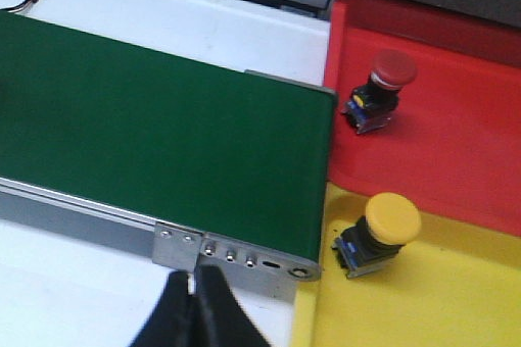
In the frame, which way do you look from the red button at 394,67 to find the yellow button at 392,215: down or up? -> down
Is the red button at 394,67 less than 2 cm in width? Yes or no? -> no
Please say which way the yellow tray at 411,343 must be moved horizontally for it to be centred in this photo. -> left
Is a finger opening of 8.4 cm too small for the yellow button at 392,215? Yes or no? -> no
